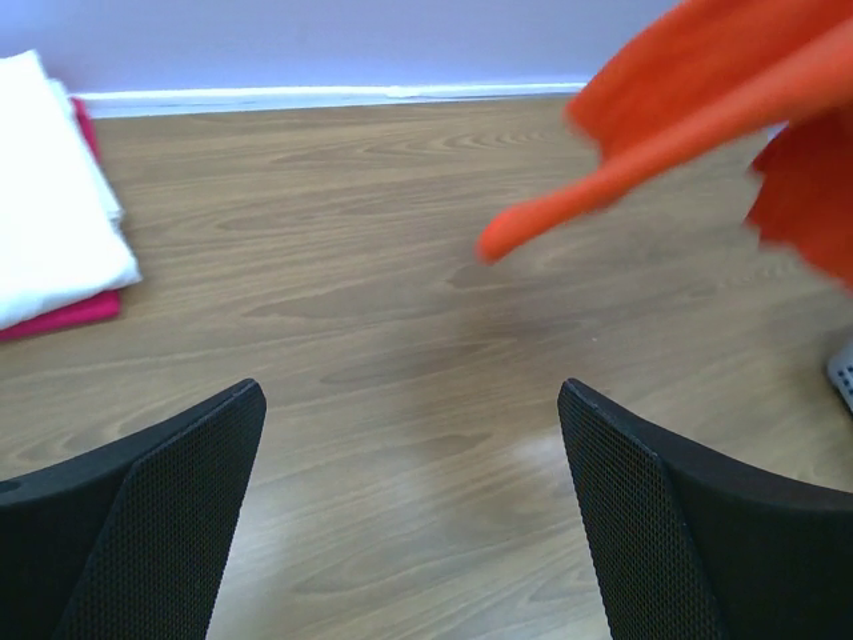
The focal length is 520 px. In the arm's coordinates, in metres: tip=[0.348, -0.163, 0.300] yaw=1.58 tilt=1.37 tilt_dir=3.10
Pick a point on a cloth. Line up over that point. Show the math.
Cloth: at (63, 252)
Spot straight below the gripper: (332, 523)
Gap right in the image: about -0.216 m
Gap up in the image: about 0.176 m
Image right, in the arm's axes = (cos(yaw), sin(yaw)) = (cos(1.58), sin(1.58)) = (-0.009, 1.000)
Image up, in the arm's axes = (-sin(yaw), cos(yaw)) = (-1.000, -0.009)
Move = gap right * image right + gap up * image up = -0.216 * (-0.009, 1.000) + 0.176 * (-1.000, -0.009) = (-0.174, -0.218) m
Goal = tip + move = (0.348, -0.163) + (-0.174, -0.218) = (0.174, -0.381) m
Distance to move = sqrt((-0.174)^2 + (-0.218)^2) = 0.279 m
Lined up before the move (within 0.02 m)? 0.279 >= 0.02, so no
